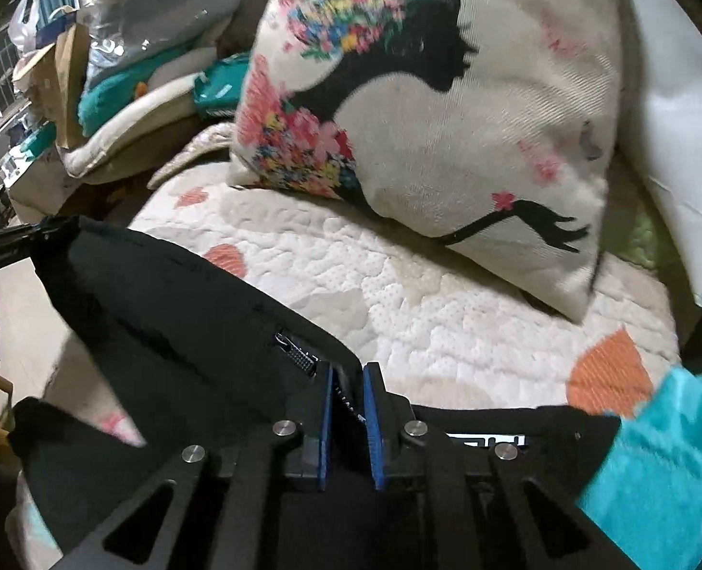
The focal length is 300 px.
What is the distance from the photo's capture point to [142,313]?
18.1cm

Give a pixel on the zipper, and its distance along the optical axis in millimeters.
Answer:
[298,354], 154 millimeters

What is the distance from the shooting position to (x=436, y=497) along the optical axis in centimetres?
4.9

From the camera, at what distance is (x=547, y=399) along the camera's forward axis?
0.157 metres

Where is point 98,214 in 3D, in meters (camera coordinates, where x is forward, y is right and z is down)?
(0.855, -1.027, -0.299)

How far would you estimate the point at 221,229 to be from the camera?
0.874 feet

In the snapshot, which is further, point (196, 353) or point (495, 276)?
point (495, 276)

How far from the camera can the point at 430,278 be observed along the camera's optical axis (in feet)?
0.721

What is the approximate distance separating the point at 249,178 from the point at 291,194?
60 millimetres

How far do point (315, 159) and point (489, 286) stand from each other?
166 mm

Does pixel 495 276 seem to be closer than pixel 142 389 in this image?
No

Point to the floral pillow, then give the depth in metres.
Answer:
[445, 121], 0.157 metres

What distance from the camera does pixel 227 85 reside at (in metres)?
0.317

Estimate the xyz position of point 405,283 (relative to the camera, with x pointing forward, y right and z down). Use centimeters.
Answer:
(22.0, 4.1, -0.1)

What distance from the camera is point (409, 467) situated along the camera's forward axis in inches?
2.43

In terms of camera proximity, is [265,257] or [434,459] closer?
[434,459]

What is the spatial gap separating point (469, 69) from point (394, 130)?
0.067 metres

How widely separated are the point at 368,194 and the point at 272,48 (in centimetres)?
16.2

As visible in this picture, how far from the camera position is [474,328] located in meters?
0.196
